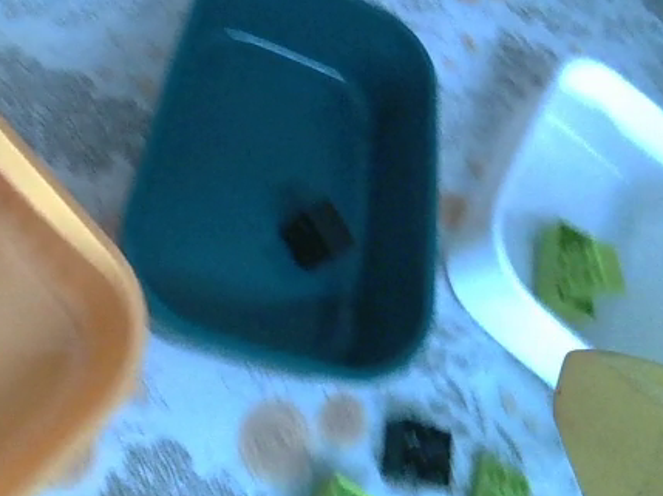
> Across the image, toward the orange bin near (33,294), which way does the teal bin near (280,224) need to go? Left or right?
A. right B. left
B
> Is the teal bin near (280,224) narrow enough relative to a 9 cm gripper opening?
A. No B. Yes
A
